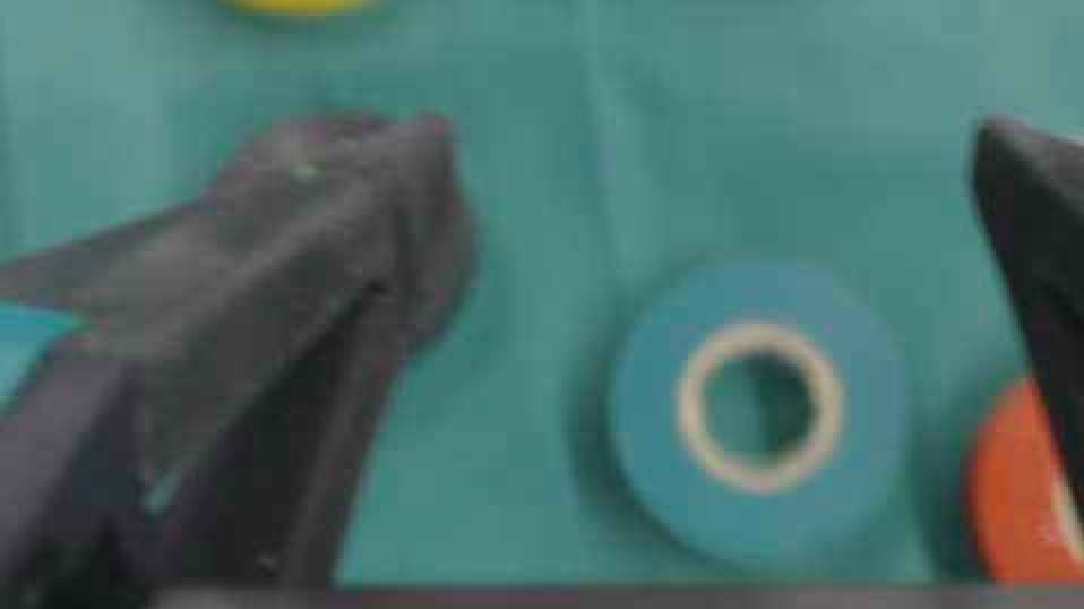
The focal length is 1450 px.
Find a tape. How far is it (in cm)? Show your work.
Pixel: (752, 512)
Edges: (654, 307), (865, 518)
Size in pixels = sqrt((865 - 654)**2 + (518 - 307)**2) = 298 px
True size ~ 7.0 cm
Distance from the camera = focal length * true size / size in pixels = 1450 * 7.0 / 298 = 34.1 cm
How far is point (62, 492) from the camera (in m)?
0.089
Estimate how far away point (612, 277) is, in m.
0.374
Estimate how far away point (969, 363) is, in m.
0.372
